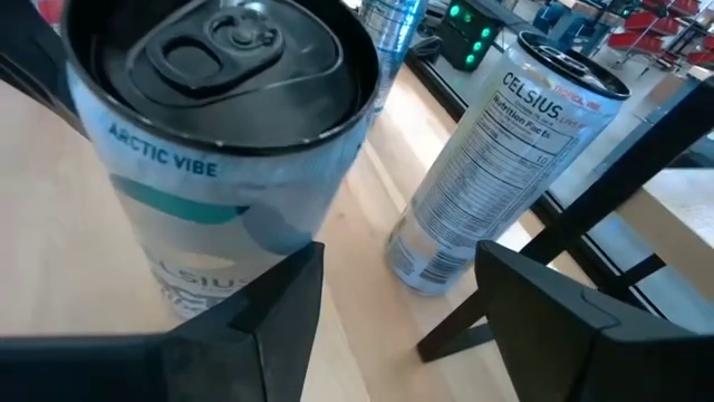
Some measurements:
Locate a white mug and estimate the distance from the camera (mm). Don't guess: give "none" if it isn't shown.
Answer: none
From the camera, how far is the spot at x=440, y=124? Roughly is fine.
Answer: The camera is 432 mm from the spot at x=440, y=124.
